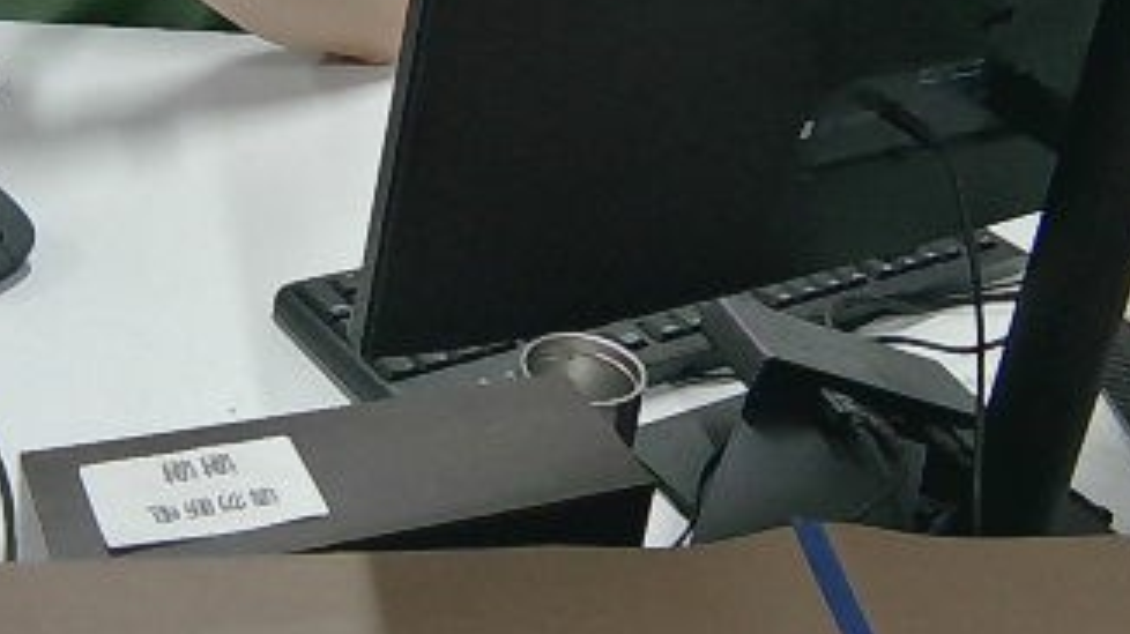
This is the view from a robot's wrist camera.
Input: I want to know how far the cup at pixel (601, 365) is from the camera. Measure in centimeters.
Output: 72 cm
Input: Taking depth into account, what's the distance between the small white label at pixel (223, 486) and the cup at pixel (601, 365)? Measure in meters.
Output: 0.20 m
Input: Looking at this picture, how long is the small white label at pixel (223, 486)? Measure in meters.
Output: 0.08 m
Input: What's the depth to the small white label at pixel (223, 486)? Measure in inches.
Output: 23 in
